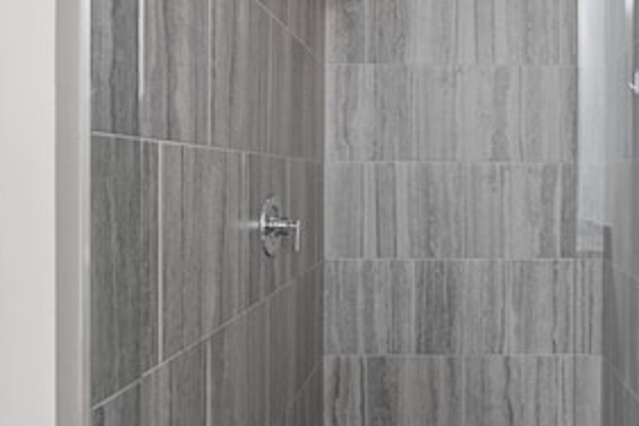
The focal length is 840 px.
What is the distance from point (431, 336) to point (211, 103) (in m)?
0.87

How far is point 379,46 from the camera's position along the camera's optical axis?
6.56ft

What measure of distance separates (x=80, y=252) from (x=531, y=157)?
3.71ft

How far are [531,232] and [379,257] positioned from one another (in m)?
0.37

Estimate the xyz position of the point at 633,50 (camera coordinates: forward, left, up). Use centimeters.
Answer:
(134, -53, 27)

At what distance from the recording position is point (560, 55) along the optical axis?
5.64ft

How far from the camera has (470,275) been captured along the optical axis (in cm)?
204

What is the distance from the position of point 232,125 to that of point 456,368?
2.79 feet

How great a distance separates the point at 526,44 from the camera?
1.86 metres

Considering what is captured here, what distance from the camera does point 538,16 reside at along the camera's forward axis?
6.03ft

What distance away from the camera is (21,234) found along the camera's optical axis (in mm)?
1034

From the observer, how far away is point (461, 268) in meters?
2.04

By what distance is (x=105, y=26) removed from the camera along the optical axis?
111 cm

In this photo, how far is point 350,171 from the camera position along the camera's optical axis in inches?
80.4

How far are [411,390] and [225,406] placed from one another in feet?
1.89

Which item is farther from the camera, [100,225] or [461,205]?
[461,205]

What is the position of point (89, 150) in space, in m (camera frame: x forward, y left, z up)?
(1.08, 0.27, 0.08)

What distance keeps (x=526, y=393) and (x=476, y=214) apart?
1.47 ft

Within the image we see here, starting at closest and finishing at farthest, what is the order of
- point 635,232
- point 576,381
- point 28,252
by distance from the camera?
point 28,252 < point 635,232 < point 576,381

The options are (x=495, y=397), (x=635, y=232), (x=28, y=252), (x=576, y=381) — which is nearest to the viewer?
(x=28, y=252)

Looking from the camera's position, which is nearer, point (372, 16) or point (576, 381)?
point (576, 381)

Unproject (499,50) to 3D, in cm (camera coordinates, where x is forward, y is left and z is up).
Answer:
(192, -42, 38)

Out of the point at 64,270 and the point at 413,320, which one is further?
the point at 413,320
